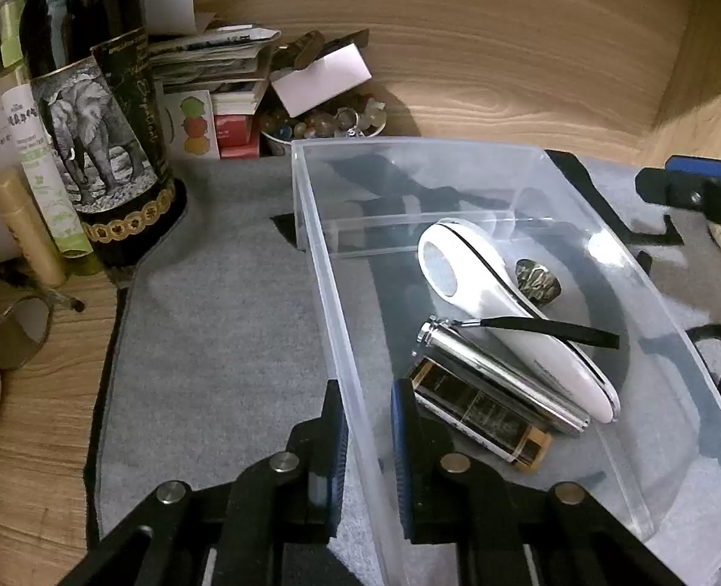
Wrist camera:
Q1. What's the depth to pixel column 476, row 324? Roughly is fine.
A1. 20 cm.

Q2. Of the two, pixel column 636, row 272 and pixel column 356, row 168, which is closest to the camera?
A2. Pixel column 636, row 272.

Q3. Can you tell how much farther the camera is from pixel column 423, row 218 than from pixel column 499, row 332? Roughly is fine.
A3. 6 cm.

Q4. distance pixel column 476, row 324 and pixel column 423, row 218
Roughly is fine.
A4. 8 cm.

Q5. Of pixel column 212, row 340 and pixel column 552, row 89, which is a longer way from the camera?
A5. Pixel column 552, row 89.

